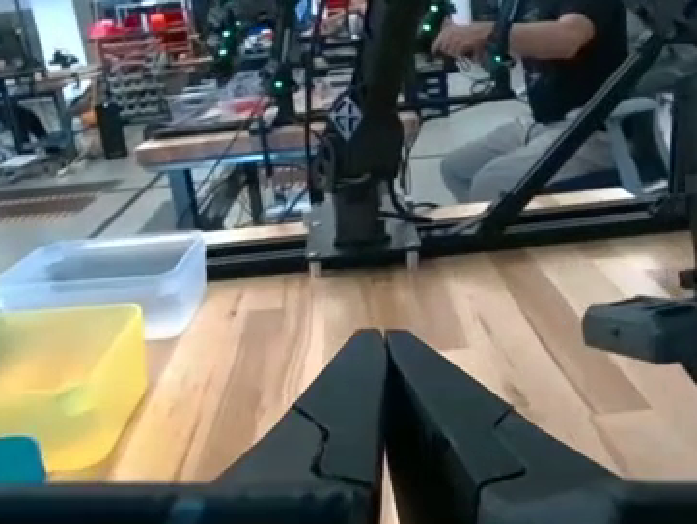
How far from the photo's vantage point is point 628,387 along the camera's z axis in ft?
1.435

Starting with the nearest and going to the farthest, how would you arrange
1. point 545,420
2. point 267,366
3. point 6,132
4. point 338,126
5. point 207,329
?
point 545,420 < point 267,366 < point 207,329 < point 338,126 < point 6,132

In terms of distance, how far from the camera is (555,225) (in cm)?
70.2

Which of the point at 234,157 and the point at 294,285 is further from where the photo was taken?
the point at 234,157

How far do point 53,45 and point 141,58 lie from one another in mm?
697

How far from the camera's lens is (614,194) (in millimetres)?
791

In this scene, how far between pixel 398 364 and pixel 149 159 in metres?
1.707

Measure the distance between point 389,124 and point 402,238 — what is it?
0.125 meters

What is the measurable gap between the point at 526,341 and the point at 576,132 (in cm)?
26.5

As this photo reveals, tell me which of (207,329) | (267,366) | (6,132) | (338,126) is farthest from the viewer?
(6,132)

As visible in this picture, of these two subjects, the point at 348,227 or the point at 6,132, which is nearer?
the point at 348,227

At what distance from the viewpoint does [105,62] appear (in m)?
4.831

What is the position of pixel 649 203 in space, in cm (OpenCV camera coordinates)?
(34.1, -6.6, 71.2)

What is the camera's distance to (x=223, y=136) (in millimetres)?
1692

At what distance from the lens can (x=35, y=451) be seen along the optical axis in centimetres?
33.4

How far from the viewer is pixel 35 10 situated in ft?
15.511

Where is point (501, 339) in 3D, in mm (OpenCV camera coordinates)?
(125, 63, 518)

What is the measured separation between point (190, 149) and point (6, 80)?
3987 millimetres

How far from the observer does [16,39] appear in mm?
4678

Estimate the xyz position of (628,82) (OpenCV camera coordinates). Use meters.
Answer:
(0.286, -0.184, 0.640)

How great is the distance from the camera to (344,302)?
0.614m

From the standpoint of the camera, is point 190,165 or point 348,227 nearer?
point 348,227

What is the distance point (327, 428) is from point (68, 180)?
5.523m
